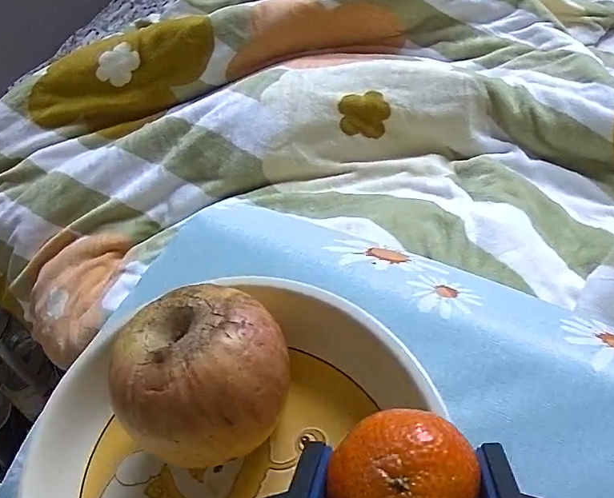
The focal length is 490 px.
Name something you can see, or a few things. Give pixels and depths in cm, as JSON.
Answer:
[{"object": "mandarin", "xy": [402, 483], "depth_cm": 8.9}, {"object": "apple", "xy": [200, 374], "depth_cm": 15.5}]

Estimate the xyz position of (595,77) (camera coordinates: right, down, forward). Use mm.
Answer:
(336, -227, 503)

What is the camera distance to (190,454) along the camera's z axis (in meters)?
0.161

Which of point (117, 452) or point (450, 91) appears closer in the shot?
point (117, 452)

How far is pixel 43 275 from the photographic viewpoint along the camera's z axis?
653mm

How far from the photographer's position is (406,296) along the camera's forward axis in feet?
0.761

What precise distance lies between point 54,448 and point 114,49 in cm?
70.6

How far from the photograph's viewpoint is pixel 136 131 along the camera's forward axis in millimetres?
706

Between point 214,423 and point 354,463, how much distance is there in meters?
0.072

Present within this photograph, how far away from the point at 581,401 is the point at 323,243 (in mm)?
163

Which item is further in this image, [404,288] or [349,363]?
[404,288]

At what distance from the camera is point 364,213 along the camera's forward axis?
1.579 ft

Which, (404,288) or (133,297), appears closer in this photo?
(404,288)

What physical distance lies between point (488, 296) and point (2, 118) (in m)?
0.854

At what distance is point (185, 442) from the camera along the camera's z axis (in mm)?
156

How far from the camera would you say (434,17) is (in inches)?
26.57

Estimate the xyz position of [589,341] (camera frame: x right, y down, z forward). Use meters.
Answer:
(0.128, 0.039, 0.195)

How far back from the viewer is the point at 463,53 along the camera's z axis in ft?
2.151
